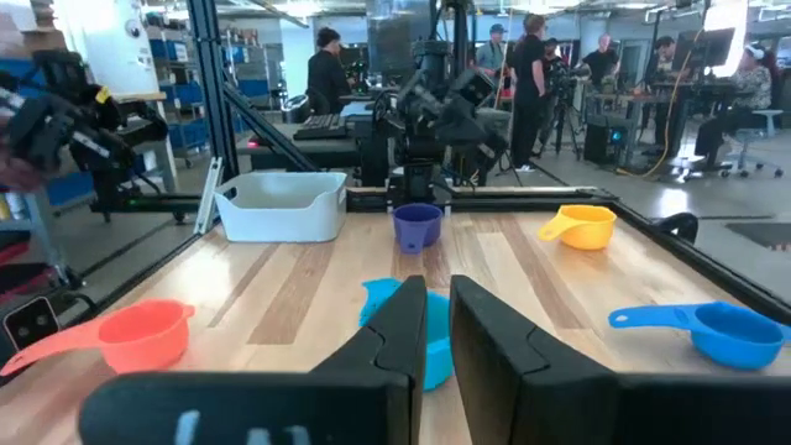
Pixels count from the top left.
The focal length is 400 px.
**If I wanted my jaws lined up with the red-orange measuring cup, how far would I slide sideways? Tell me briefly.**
My estimate is 27.1 centimetres left.

